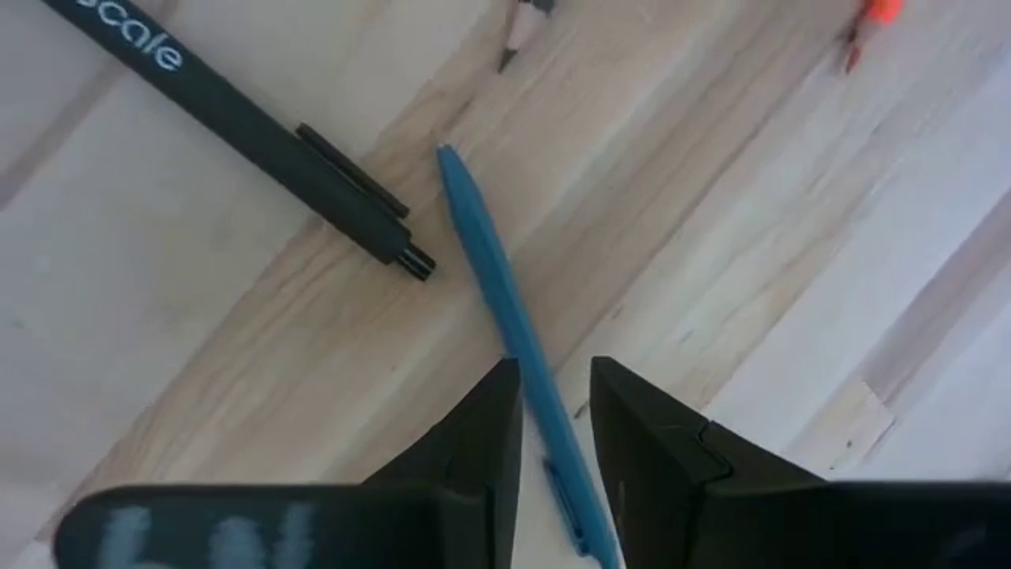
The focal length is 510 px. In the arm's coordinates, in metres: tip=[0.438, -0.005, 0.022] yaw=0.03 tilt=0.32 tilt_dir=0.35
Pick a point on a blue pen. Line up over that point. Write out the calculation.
Blue pen: at (514, 343)
Spot straight below the gripper: (516, 330)
Gap right in the picture ~ 0.000 m
Gap up in the picture ~ -0.004 m
Picture right, in the arm's axes = (cos(yaw), sin(yaw)) = (cos(0.03), sin(0.03)) = (1.000, 0.030)
Picture up, in the arm's axes = (-sin(yaw), cos(yaw)) = (-0.030, 1.000)
Move = gap right * picture right + gap up * picture up = 0.000 * (1.000, 0.030) + (-0.004) * (-0.030, 1.000) = (0.000, -0.004) m
Goal = tip + move = (0.438, -0.005) + (0.000, -0.004) = (0.438, -0.009) m
Length of the move = sqrt(0.000**2 + (-0.004)**2) = 0.004 m
Lined up before the move (within 0.02 m)? 0.004 < 0.02, so yes
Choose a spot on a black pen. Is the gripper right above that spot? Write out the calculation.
Black pen: at (239, 114)
Spot straight below the gripper: (516, 330)
Gap right in the picture ~ -0.059 m
Gap up in the picture ~ 0.053 m
Picture right, in the arm's axes = (cos(yaw), sin(yaw)) = (cos(0.03), sin(0.03)) = (1.000, 0.030)
Picture up, in the arm's axes = (-sin(yaw), cos(yaw)) = (-0.030, 1.000)
Move = gap right * picture right + gap up * picture up = -0.059 * (1.000, 0.030) + 0.053 * (-0.030, 1.000) = (-0.061, 0.051) m
Goal = tip + move = (0.438, -0.005) + (-0.061, 0.051) = (0.377, 0.046) m
Length of the move = sqrt((-0.061)**2 + 0.051**2) = 0.080 m
Lined up (within 0.02 m)? 0.080 >= 0.02, so no
